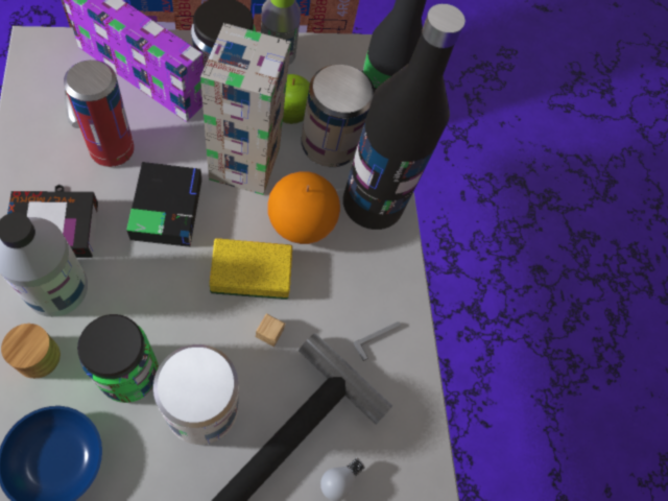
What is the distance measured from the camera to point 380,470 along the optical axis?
2.142 feet

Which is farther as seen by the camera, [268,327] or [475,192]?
[475,192]

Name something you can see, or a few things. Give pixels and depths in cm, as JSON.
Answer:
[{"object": "bulb", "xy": [340, 480], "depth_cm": 61.4}, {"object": "can", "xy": [335, 114], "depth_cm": 69.8}, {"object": "bottle", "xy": [39, 264], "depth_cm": 57.6}, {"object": "cylinder", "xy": [30, 351], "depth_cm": 61.0}]

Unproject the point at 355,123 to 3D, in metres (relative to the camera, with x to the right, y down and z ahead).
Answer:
(0.024, -0.142, 0.717)

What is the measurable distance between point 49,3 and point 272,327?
149.3 cm

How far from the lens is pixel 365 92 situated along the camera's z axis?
0.713 m

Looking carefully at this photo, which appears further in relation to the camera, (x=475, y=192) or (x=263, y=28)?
(x=475, y=192)

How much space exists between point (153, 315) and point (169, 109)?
27.2 cm

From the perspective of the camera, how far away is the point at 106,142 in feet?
2.314

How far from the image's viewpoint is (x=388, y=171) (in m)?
0.652

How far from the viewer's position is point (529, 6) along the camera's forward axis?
1969mm

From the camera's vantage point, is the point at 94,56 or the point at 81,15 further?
the point at 94,56

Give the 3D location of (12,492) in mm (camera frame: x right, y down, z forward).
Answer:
(-298, 224, 579)

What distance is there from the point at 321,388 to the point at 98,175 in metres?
0.365

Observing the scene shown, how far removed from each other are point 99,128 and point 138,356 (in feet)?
0.881

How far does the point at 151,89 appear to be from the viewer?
78.4 centimetres

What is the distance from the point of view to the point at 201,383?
1.821ft

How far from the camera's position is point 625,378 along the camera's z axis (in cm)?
150.3
